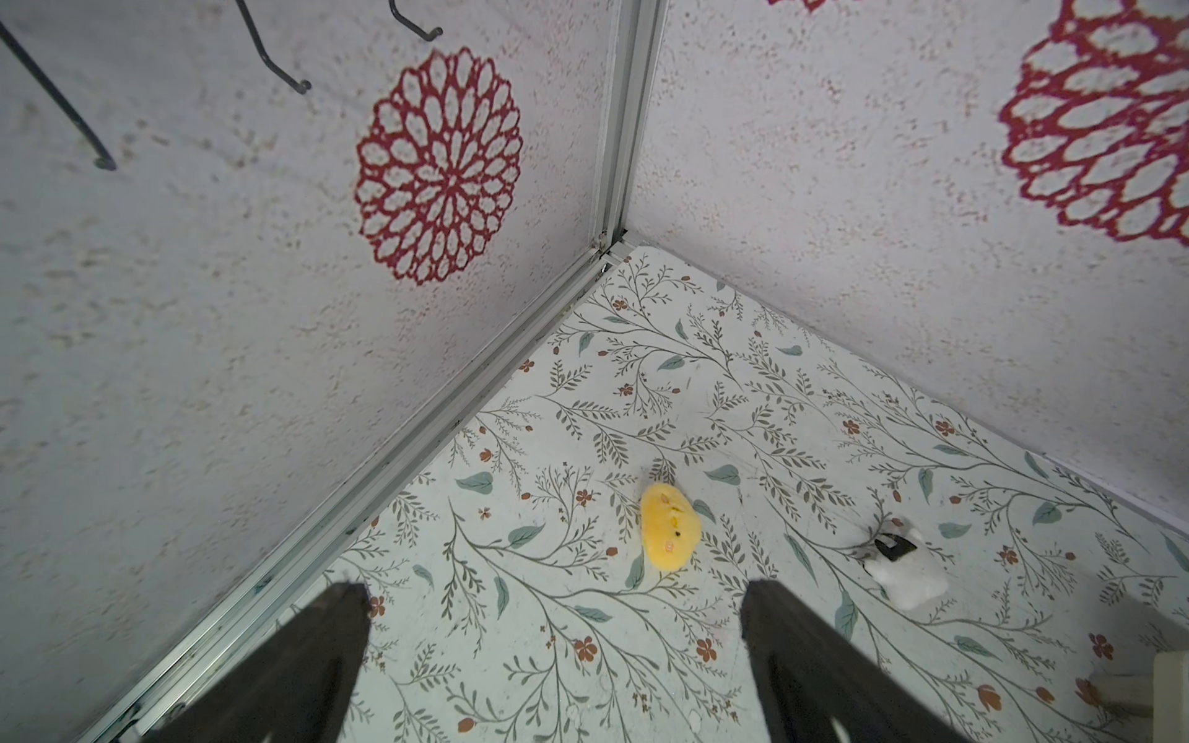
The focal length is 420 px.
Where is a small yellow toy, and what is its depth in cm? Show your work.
Position in the image: (670, 527)
Edges: (641, 528), (701, 525)
Size in pixels = sqrt((701 - 641)^2 + (528 - 525)^2) = 60 px
True size: about 4.7 cm
Distance = focal length * true size / size in pixels = 420 * 4.7 / 60 = 32.9 cm
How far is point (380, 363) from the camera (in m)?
0.38
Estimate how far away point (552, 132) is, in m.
0.41
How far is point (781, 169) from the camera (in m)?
0.42
